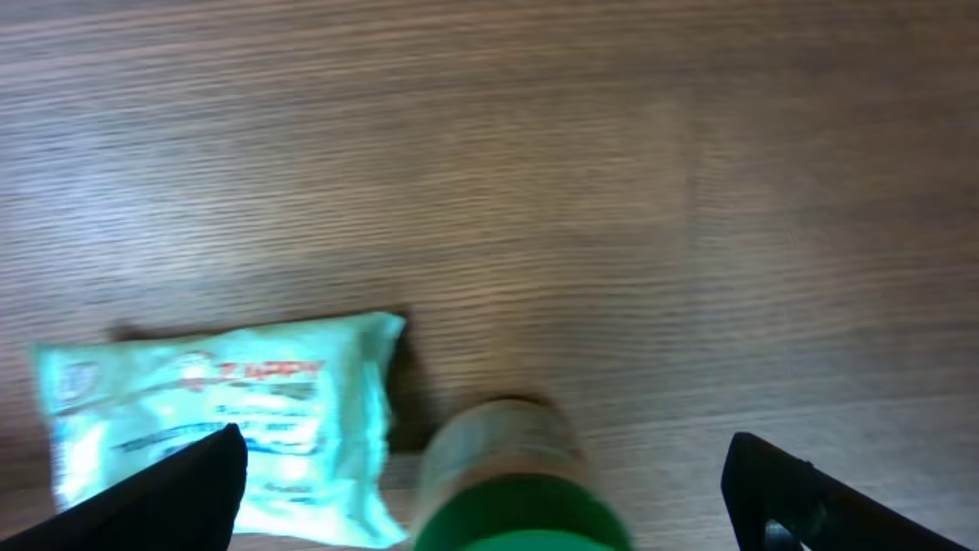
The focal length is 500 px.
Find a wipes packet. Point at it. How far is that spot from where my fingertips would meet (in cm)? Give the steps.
Where the fingertips would meet: pixel (483, 456), depth ~ 9.5 cm
Wipes packet: pixel (283, 380), depth ~ 16.3 cm
Ahead = object depth - fingertip depth = 16.3 - 9.5 = 6.8 cm
Right of the fingertips ~ -6.6 cm
Down from the fingertips ~ 0.0 cm
Distance = sqrt(ahead**2 + right**2 + down**2) = sqrt(6.8**2 + (-6.6)**2 + 0.0**2) = 9.5 cm
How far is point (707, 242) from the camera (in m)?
0.191
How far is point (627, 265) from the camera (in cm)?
19.0
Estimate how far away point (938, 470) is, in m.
0.204
